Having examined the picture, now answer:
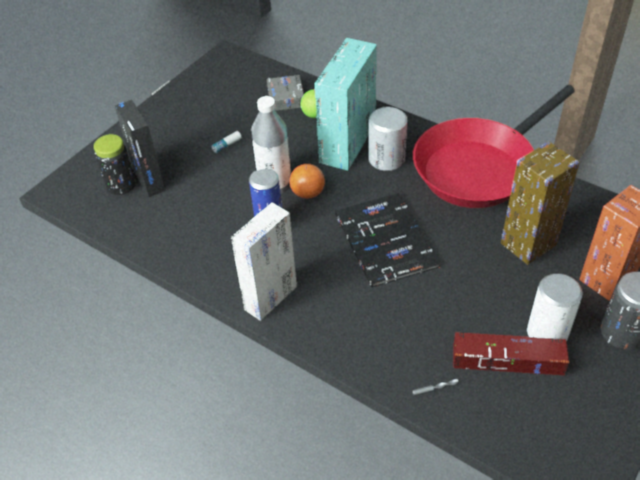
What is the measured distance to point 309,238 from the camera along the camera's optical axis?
1.478m

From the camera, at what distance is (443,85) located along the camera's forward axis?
3.204m

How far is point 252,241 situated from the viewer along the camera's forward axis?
1.221m

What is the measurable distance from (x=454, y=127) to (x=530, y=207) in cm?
35.4

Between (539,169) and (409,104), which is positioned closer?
(539,169)

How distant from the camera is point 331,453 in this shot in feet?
7.040

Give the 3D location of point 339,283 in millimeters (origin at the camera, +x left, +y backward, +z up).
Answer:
(-35, -1403, -78)

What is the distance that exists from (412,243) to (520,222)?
0.199 m

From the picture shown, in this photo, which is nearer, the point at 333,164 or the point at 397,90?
the point at 333,164

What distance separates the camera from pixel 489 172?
5.156 ft

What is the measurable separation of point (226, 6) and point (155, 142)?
2.172 m

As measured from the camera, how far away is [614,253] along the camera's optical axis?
1.284 metres

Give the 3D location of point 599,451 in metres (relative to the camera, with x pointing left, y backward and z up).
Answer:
(-0.417, -1.171, -0.316)

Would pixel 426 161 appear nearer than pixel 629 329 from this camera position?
No

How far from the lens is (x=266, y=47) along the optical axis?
343.1 centimetres

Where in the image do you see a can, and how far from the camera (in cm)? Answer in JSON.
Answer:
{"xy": [555, 307], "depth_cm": 121.0}

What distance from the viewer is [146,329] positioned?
8.032ft

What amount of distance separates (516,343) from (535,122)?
548 millimetres
